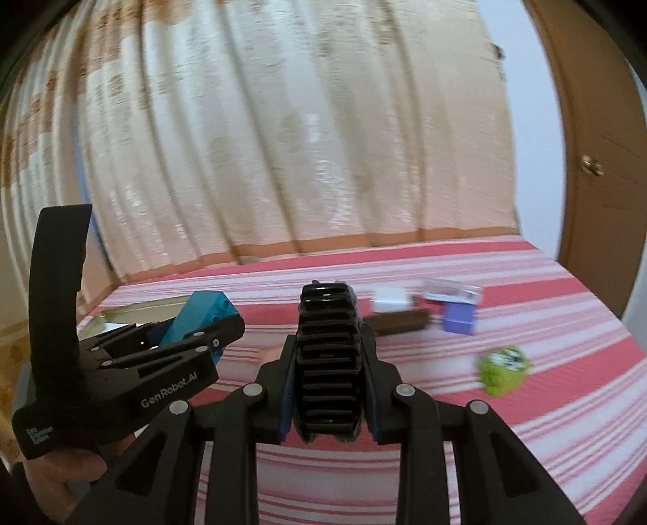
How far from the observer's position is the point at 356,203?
0.470 metres

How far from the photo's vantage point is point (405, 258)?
17.62 inches

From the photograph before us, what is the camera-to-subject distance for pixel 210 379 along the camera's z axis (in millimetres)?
112

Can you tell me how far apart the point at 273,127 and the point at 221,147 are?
0.115 m

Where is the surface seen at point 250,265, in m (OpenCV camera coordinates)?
(-0.169, -0.028, 0.536)

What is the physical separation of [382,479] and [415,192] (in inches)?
18.25

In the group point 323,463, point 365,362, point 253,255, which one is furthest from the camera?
point 253,255

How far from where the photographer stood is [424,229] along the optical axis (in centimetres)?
48.1

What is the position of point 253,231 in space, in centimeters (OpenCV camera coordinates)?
(-15.9, -10.2, 51.6)

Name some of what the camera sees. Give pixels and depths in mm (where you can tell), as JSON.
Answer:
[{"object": "white block", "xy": [391, 298], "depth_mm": 309}, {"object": "teal brick", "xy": [206, 310], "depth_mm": 176}, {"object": "clear case", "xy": [453, 291]}, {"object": "red-and-white striped sheet", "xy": [526, 423]}, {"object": "brown door", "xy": [606, 162]}, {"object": "purple block", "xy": [458, 317], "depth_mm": 255}]

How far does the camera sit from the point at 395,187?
0.446 meters

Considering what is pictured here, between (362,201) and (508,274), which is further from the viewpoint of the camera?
(362,201)

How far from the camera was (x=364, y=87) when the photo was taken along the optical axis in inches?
13.67

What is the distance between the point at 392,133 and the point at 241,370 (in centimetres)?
44.4

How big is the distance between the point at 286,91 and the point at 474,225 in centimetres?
47.2

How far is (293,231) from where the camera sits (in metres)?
0.518

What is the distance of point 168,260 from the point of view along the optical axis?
56.6 centimetres

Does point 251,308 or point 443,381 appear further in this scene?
point 251,308
